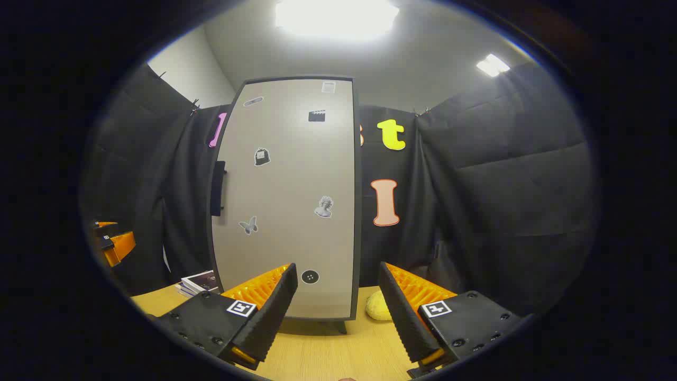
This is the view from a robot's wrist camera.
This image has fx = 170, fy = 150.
estimated 3D distance, the surface at (x=392, y=179) to the surface at (x=229, y=93) = 97.6 in
camera-to-surface at (x=240, y=178) distance = 14.3 in
front-most of the surface at (x=399, y=162), the surface at (x=229, y=93) = The surface at (x=399, y=162)
the surface at (x=401, y=224)/the surface at (x=440, y=216) closer to camera = The surface at (x=440, y=216)
